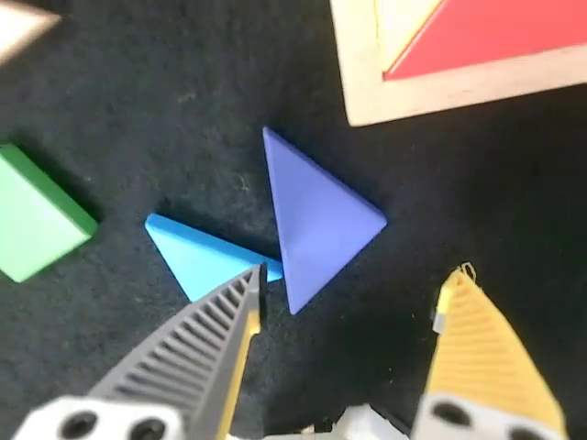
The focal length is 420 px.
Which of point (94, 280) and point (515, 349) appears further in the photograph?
point (94, 280)

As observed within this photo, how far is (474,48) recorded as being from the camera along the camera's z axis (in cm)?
10.4

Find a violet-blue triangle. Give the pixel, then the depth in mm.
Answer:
(316, 221), 129 mm

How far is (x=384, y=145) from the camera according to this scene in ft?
0.406

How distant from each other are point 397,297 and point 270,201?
0.062 meters

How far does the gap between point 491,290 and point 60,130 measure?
6.04 inches

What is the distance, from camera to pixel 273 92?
0.380 feet

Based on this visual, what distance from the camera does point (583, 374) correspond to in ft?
0.586

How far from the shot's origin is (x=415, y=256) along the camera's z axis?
14.5 centimetres

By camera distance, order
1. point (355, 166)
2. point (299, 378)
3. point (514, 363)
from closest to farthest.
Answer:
point (514, 363) < point (355, 166) < point (299, 378)

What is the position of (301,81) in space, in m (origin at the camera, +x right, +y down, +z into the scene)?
(0.005, -0.037, 0.114)

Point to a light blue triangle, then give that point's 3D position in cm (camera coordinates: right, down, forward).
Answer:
[204, 256], at (-2.5, 1.3, 13.3)

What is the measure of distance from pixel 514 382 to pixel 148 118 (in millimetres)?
110

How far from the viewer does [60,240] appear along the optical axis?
0.428 feet

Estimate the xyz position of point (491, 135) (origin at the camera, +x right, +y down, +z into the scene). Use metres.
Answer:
(0.061, -0.023, 0.122)

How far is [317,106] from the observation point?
118 mm

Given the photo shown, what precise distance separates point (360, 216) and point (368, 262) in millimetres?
25

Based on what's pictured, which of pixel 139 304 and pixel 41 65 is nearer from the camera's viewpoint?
pixel 41 65

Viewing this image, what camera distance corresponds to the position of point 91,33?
108 mm
